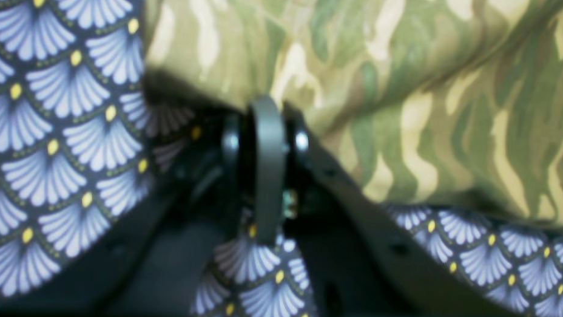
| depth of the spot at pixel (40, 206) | 137 millimetres |
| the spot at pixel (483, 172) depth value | 174 millimetres |
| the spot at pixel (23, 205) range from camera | 135 millimetres |
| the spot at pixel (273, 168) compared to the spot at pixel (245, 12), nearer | the spot at pixel (273, 168) |
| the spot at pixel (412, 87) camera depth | 159 millimetres |
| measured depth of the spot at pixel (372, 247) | 65 millimetres |
